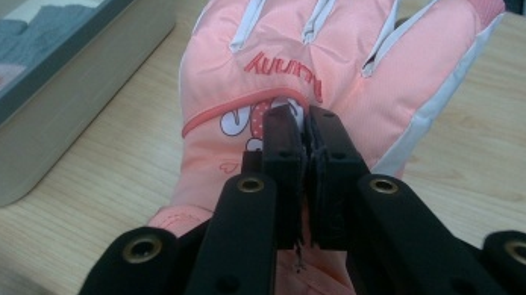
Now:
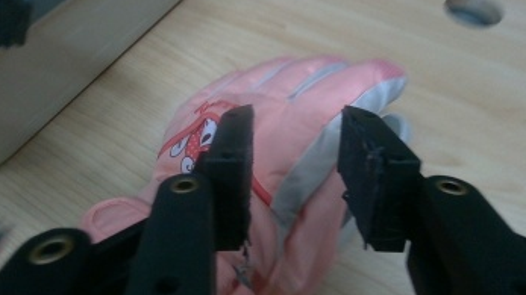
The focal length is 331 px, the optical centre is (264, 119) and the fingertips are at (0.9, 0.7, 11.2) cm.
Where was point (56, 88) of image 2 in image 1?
[71, 122]
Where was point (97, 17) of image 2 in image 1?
[105, 57]
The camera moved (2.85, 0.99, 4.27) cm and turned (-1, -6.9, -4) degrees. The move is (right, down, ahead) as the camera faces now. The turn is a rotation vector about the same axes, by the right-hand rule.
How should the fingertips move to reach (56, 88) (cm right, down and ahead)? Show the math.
Same point in image 1: (71, 122)
Lens distortion: small
With the camera's turn undone = (71, 122) rotated by (1, 6.9, 4) degrees = (121, 105)
Parallax in x = 121 - 56 = 65 px
Pixels from centre = 121 - 264 = -143 px
Depth = (focal length * move right - pixels from centre * move ahead) / parallax = (331 * 2.85 - (-143) * 4.27) / 65 = (943.35 - (-610.61)) / 65 = 1553.96 / 65 = 23.9 cm
Right of the camera = (x - centre x) * depth / focal length = (56 - 264) * 23.9 / 331 = -15.0 cm
Down from the camera = (y - centre y) * depth / focal length = (88 - 119) * 23.9 / 331 = -2.2 cm
From the fingertips = (right, down, depth) - fingertips = (-15.0, -2.2, 23.9) - (0.9, 0.7, 11.2) = (-15.9, -2.9, 12.7) cm
Between the fingers? no
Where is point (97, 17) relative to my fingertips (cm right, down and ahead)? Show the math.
Same point in image 1: (105, 57)
Lens distortion: small
With the camera's turn undone = (105, 57) rotated by (1, 6.9, 4) degrees = (156, 45)
Parallax in x = 156 - 97 = 59 px
Pixels from centre = 156 - 264 = -108 px
Depth = (focal length * move right - pixels from centre * move ahead) / parallax = (331 * 2.85 - (-108) * 4.27) / 59 = (943.35 - (-461.16)) / 59 = 1404.51 / 59 = 23.8 cm
Right of the camera ~ -12.2 cm
Down from the camera ~ -7.4 cm
From the fingertips = (right, down, depth) - fingertips = (-12.2, -7.4, 23.8) - (0.9, 0.7, 11.2) = (-13.1, -8.1, 12.6) cm
Between the fingers? no
